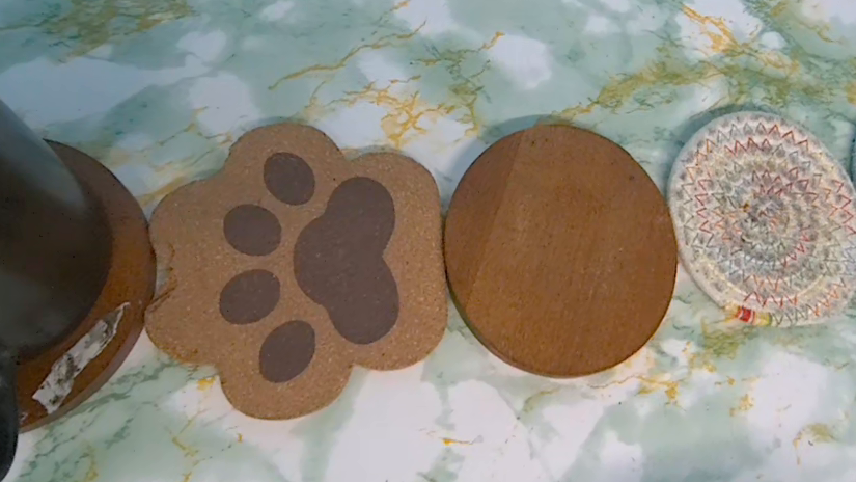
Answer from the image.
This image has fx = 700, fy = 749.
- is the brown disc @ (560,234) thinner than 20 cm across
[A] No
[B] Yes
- B
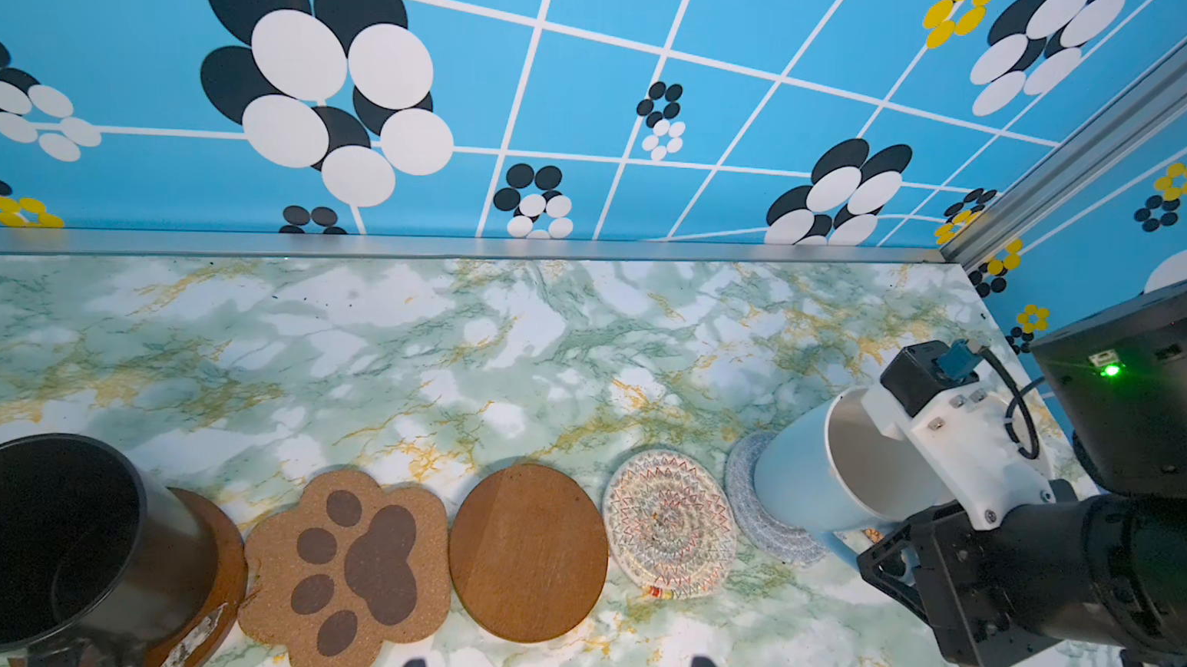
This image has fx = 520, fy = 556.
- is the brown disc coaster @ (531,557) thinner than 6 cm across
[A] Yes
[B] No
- B
